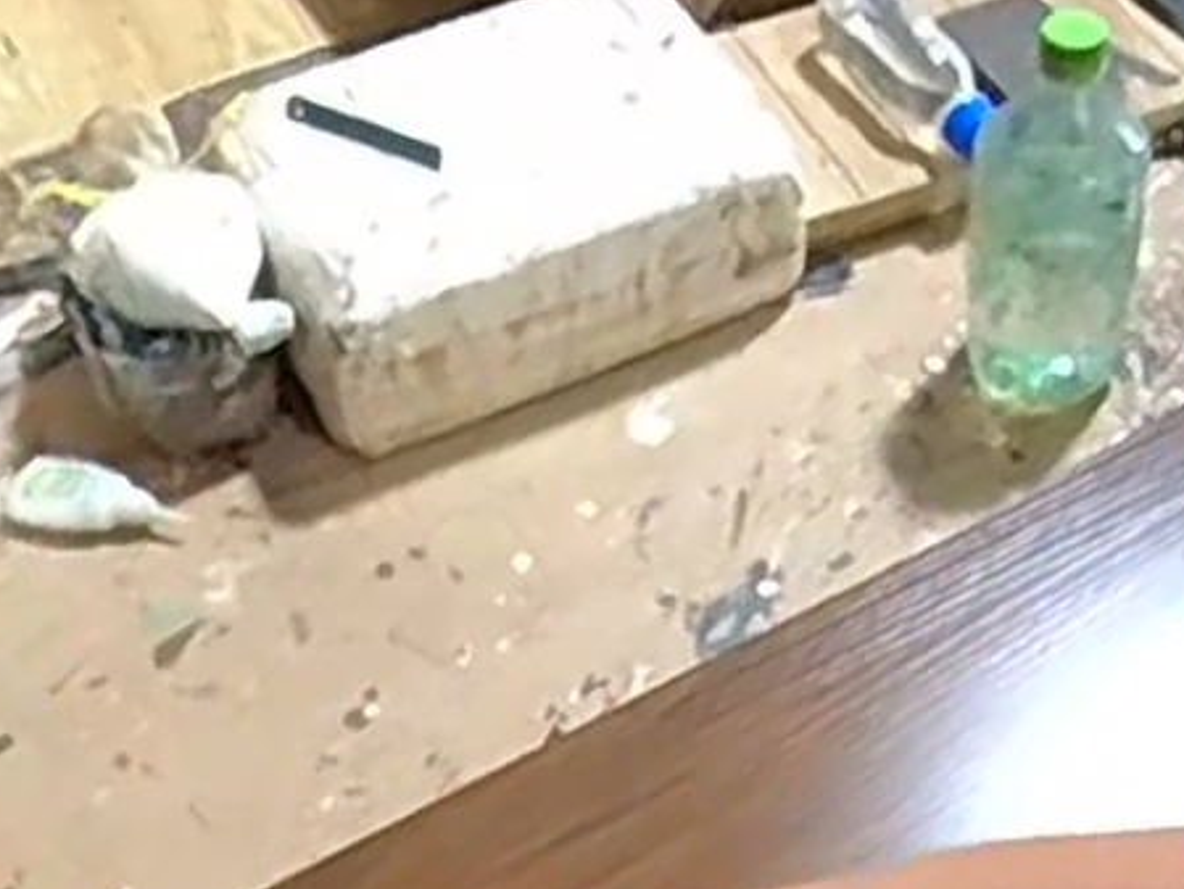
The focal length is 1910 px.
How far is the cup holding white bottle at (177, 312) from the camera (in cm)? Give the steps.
Opposite edges: (181, 164), (181, 455)
Physical size ≈ 14.3 cm
Size in pixels = 455 − 164 = 291 px
Depth = focal length × physical size / size in pixels = 1910 × 14.3 / 291 = 93.9 cm
